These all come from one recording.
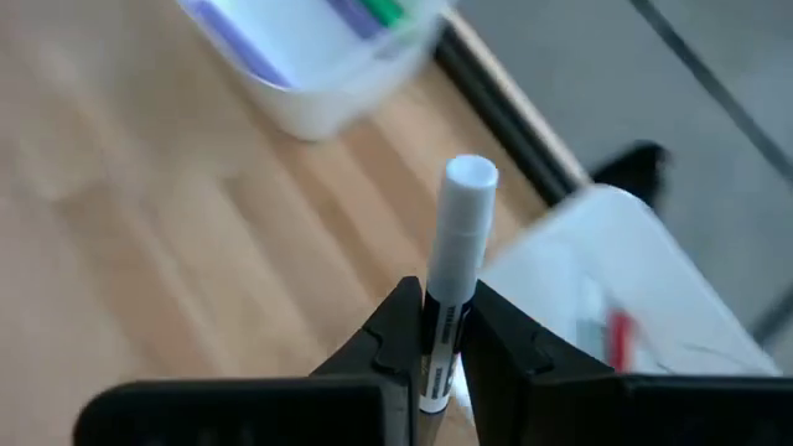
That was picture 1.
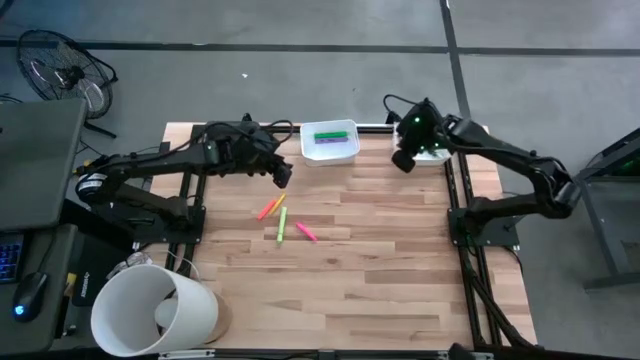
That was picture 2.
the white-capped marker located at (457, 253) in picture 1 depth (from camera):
7.8 centimeters.
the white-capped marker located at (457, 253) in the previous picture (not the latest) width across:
1.0 centimeters.
